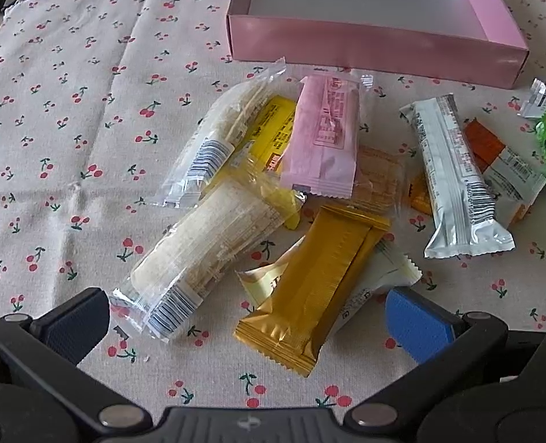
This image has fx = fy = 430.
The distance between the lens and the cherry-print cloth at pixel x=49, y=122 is 31.4 cm.
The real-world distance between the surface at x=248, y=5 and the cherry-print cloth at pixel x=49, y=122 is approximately 21.4 cm.
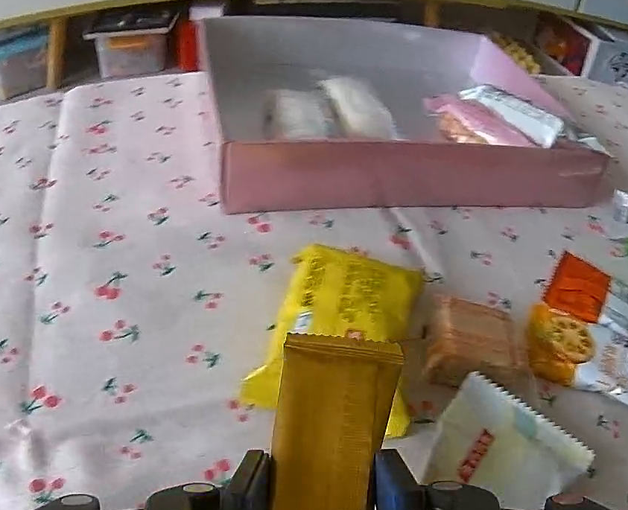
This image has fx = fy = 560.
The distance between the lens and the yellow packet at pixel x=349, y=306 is 23.1 cm.
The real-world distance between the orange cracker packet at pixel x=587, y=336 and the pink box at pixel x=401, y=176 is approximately 13.2 cm.
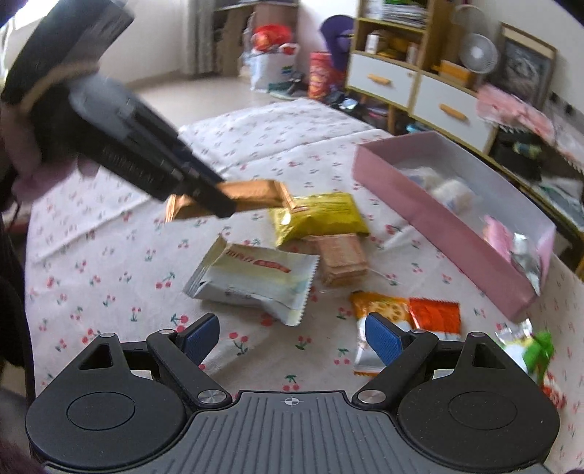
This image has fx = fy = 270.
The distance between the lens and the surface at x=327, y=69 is 126.7 cm.
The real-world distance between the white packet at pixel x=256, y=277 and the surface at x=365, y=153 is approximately 19.4 cm.
